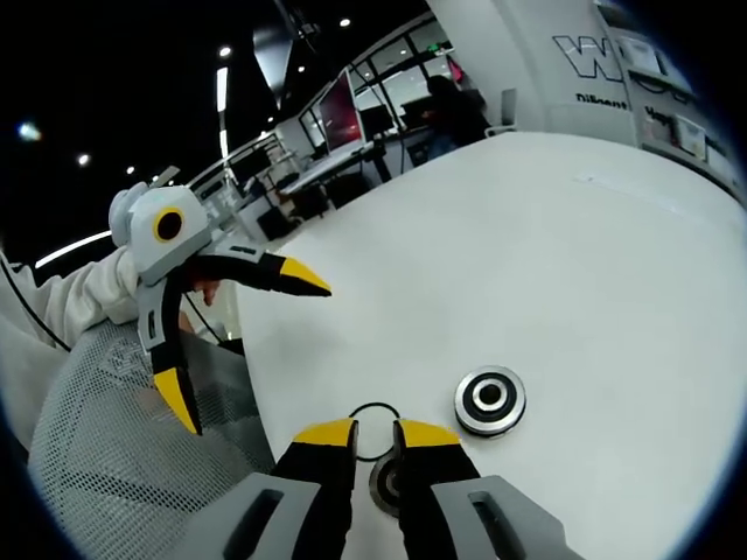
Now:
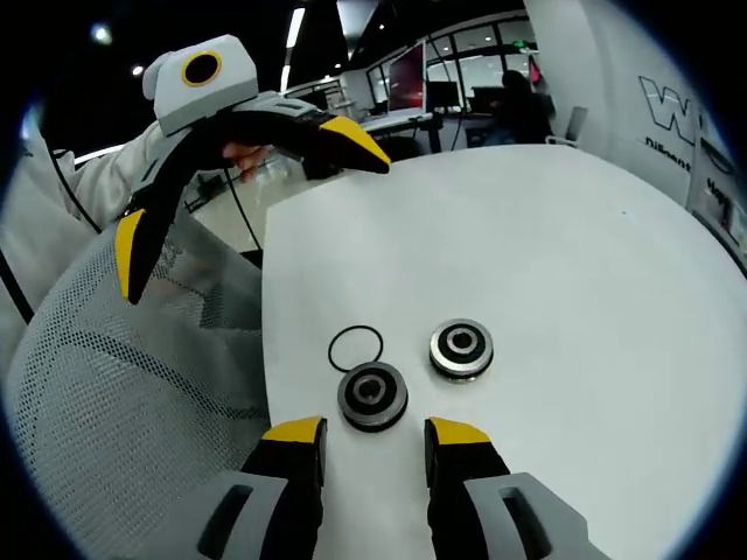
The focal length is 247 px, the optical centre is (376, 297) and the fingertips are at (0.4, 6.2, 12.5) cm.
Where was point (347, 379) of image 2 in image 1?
[377, 473]
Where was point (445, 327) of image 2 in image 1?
[466, 383]
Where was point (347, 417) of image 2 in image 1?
[380, 506]
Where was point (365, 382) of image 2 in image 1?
[395, 475]
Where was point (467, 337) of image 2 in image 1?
[494, 389]
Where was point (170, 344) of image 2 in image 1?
[174, 461]
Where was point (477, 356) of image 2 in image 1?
[511, 407]
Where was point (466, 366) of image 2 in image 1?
[501, 423]
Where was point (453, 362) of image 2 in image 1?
[486, 422]
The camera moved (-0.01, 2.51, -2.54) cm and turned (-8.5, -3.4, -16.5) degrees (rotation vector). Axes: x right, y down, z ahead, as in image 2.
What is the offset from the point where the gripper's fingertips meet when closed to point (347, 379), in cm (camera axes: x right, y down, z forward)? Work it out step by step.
Match in image 1: (377, 473)
Lens distortion: too large to triangulate
Depth ≈ 14.9 cm
Right of the camera ≈ -1.8 cm
Down from the camera ≈ 5.2 cm
Offset = (right, down, depth) − fingertips = (-1.8, 5.2, 14.9) − (0.4, 6.2, 12.5) = (-2.2, -1.0, 2.4) cm
If I closed now, would that point be between the fingertips? no
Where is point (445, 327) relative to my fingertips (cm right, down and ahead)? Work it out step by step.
Match in image 1: (466, 383)
Lens distortion: too large to triangulate
Depth ≈ 16.4 cm
Right of the camera = (x − centre x) × depth ÷ focal length = (445 − 376) × 16.4 ÷ 247 = 4.6 cm
Down from the camera = (y − centre y) × depth ÷ focal length = (327 − 297) × 16.4 ÷ 247 = 2.0 cm
Offset = (right, down, depth) − fingertips = (4.6, 2.0, 16.4) − (0.4, 6.2, 12.5) = (4.2, -4.2, 3.9) cm
If I closed now, would that point be between the fingertips? no
